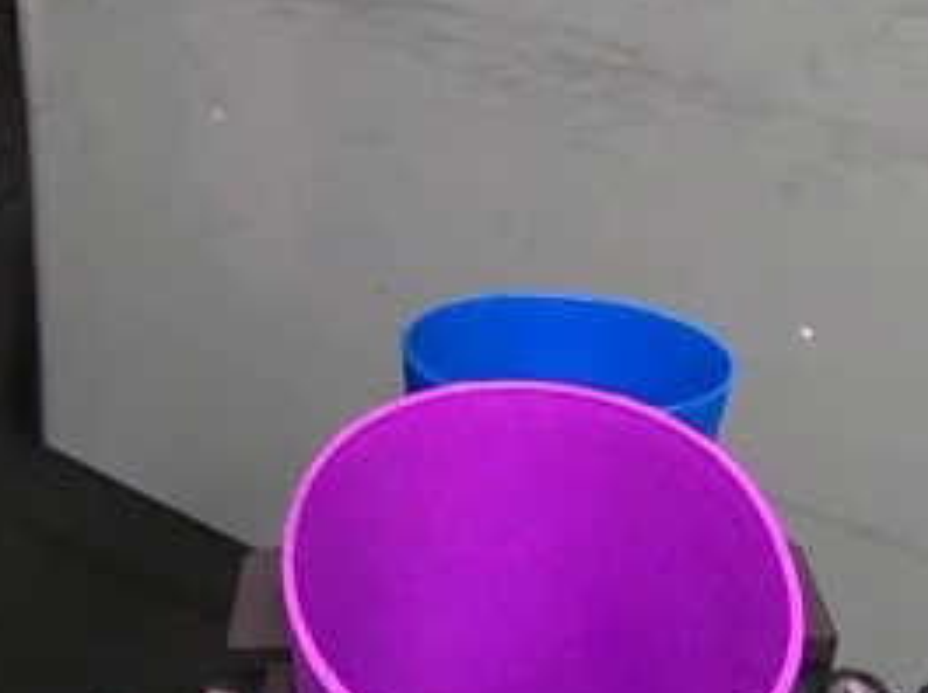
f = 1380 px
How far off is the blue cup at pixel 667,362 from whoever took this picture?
approximately 28.6 cm
